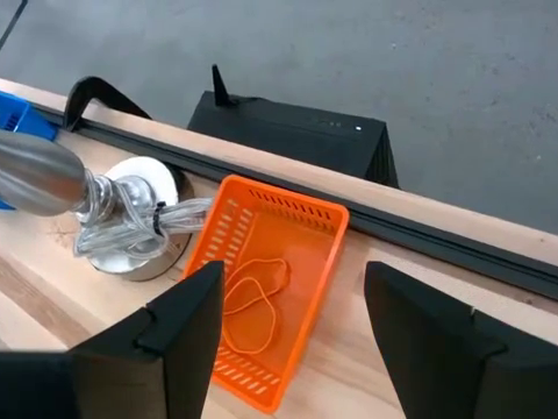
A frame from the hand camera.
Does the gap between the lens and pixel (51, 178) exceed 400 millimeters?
no
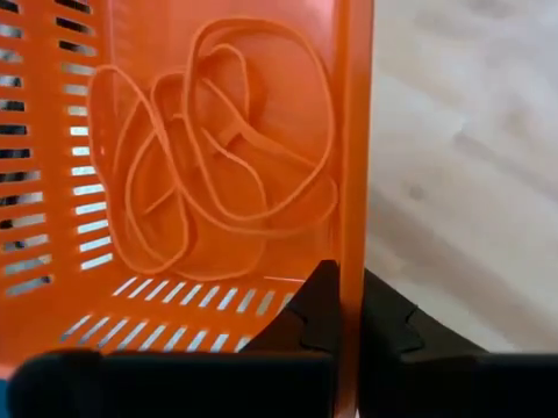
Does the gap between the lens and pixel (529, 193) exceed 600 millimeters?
no
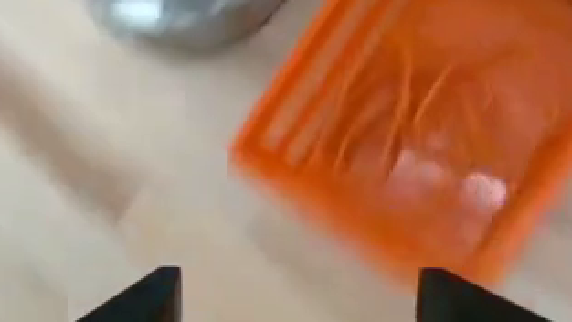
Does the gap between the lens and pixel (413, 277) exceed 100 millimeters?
yes
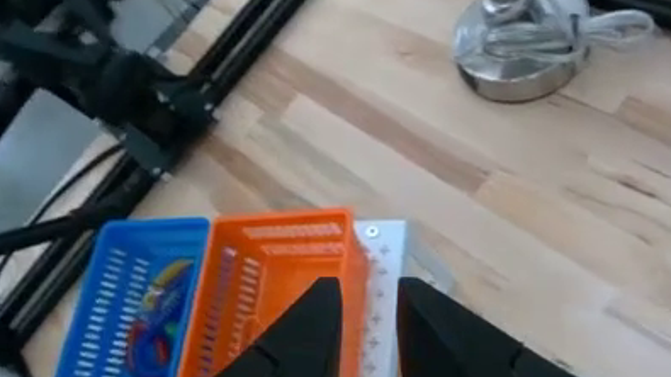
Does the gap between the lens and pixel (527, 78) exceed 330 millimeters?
yes
